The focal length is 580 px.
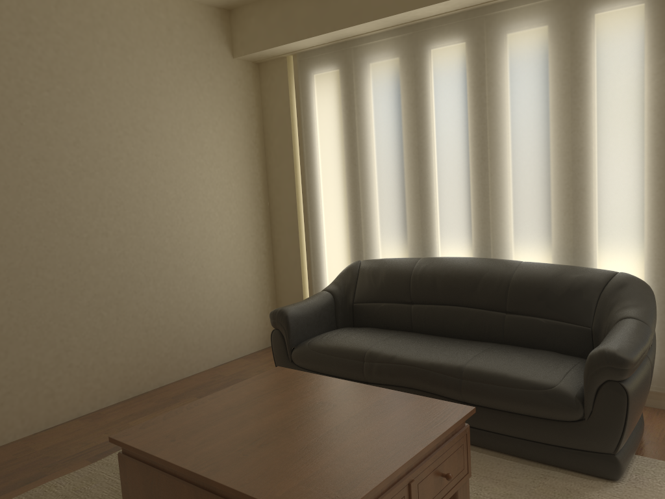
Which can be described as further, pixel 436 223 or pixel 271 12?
pixel 271 12

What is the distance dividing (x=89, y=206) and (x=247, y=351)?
1934 mm

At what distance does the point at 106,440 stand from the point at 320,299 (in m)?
1.69

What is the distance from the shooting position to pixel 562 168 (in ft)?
12.0

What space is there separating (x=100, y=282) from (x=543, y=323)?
2964 mm

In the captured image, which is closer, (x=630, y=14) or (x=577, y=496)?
(x=577, y=496)

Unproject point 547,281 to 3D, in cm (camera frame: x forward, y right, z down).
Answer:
(345, 129, 19)

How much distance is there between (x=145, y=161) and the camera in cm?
432

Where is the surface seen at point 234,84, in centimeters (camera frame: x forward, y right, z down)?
(498, -85, -142)

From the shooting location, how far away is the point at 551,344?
340 cm

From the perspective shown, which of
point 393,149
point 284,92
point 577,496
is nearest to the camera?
point 577,496

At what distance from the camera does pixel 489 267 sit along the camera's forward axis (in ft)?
12.2

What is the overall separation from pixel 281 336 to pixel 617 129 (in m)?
2.50

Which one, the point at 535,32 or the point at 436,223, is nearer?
the point at 535,32

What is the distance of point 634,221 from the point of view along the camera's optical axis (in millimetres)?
3445

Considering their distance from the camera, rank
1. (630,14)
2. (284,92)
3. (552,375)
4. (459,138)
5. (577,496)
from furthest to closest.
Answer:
1. (284,92)
2. (459,138)
3. (630,14)
4. (552,375)
5. (577,496)

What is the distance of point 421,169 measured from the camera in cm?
429

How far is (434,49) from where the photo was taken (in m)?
4.10

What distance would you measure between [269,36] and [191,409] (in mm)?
3181

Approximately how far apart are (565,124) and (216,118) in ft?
9.02

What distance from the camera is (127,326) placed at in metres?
4.24

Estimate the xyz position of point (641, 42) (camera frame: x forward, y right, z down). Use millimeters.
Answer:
(3305, 1772, -1187)

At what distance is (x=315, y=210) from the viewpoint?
4986 mm
